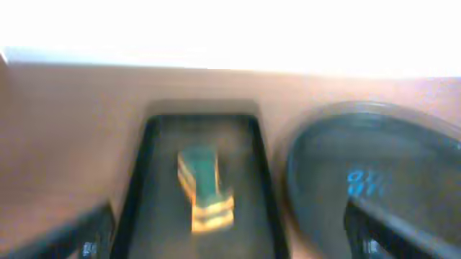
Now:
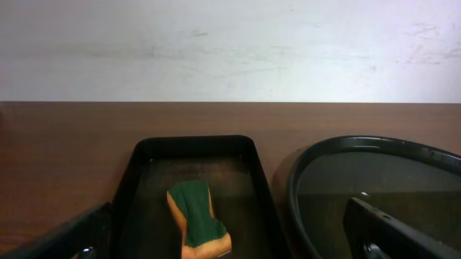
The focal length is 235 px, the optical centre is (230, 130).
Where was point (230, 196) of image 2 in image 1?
[233, 161]
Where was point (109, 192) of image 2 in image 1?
[127, 152]
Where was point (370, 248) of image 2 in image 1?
on the gripper
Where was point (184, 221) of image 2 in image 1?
[193, 183]
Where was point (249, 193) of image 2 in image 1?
[251, 158]
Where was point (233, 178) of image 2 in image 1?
[237, 143]
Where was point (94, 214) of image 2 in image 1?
on the gripper
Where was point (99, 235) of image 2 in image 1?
on the gripper
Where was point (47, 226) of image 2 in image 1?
[79, 180]
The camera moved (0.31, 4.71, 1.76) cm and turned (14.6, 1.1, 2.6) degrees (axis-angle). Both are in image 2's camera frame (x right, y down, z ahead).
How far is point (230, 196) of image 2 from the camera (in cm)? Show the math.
In image 1: (233, 161)
Lens distortion: small
Without the rotation = (233, 161) rotated by (-14.6, -1.1, -2.6) degrees = (231, 225)
Disparity in y = 225 - 196 = 29 px
Pixels from centre = 225 - 130 = 95 px
Depth = (focal length * move down - pixels from centre * move ahead) / disparity = (235 * 4.71 - 95 * 1.76) / 29 = (1106.85 - 167.2) / 29 = 939.65 / 29 = 32.4 cm
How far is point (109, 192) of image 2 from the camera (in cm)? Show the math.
In image 1: (127, 152)
Lens distortion: small
Without the rotation = (127, 152) rotated by (-14.6, -1.1, -2.6) degrees = (118, 221)
Disparity in y = 221 - 192 = 29 px
Pixels from centre = 221 - 130 = 91 px
Depth = (focal length * move down - pixels from centre * move ahead) / disparity = (235 * 4.71 - 91 * 1.76) / 29 = (1106.85 - 160.16) / 29 = 946.69 / 29 = 32.6 cm
